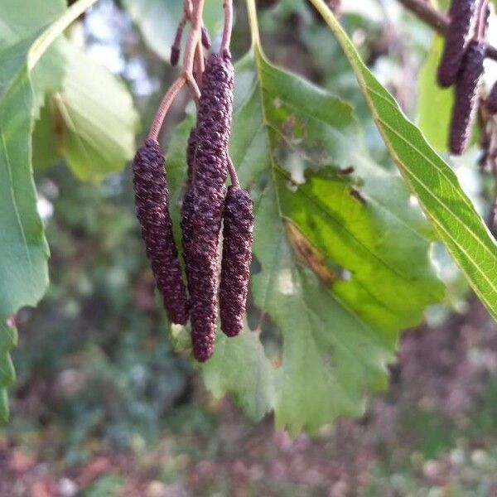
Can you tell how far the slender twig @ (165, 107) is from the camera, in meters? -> about 0.137 m
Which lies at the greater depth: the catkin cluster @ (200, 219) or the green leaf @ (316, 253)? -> the green leaf
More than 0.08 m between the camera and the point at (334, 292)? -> yes
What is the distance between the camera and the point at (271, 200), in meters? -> about 0.180 m
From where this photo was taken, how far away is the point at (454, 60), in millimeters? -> about 170 mm
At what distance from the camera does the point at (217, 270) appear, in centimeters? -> about 13.9 cm
